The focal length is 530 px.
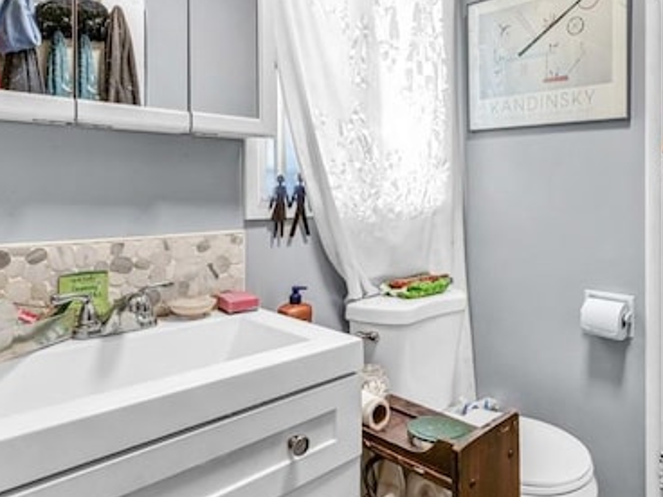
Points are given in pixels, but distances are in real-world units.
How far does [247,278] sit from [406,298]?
0.52 m

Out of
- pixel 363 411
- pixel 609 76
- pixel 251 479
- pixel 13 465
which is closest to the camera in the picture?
pixel 13 465

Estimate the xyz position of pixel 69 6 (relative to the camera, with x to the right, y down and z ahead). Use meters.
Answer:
(-0.56, -0.53, 1.21)

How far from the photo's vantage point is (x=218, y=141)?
1.47 meters

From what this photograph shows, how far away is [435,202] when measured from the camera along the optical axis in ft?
6.32

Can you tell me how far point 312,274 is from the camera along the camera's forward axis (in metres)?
1.68

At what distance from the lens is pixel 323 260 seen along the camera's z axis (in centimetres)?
171

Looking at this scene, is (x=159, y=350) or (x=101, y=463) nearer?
(x=101, y=463)

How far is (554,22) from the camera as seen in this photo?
1647 millimetres

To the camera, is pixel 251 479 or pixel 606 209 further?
pixel 606 209

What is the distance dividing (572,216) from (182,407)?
135 centimetres

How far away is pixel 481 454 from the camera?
1.14 metres

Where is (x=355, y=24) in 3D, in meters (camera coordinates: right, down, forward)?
(0.08, -0.73, 1.66)

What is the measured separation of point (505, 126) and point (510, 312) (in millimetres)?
695

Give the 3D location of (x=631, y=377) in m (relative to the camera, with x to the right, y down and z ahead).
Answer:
(0.95, 0.41, 1.57)

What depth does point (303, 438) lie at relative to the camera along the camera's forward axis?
1072 mm

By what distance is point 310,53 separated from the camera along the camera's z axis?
154cm

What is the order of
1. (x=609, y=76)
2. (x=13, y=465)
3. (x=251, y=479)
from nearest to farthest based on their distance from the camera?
(x=13, y=465) → (x=251, y=479) → (x=609, y=76)

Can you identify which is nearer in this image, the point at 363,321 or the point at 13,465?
the point at 13,465

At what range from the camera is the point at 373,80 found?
171 centimetres

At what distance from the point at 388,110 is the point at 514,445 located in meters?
1.10

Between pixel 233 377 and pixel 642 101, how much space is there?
1.39m

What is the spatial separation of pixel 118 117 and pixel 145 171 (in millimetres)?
166
